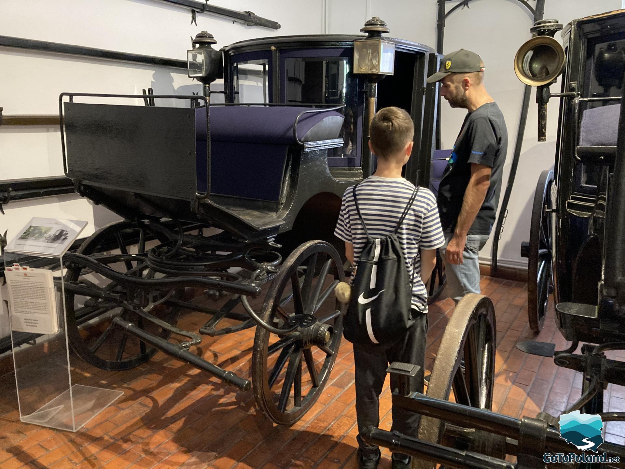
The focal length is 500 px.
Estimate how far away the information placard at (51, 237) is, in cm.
228.5
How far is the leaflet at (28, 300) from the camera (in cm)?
229.7
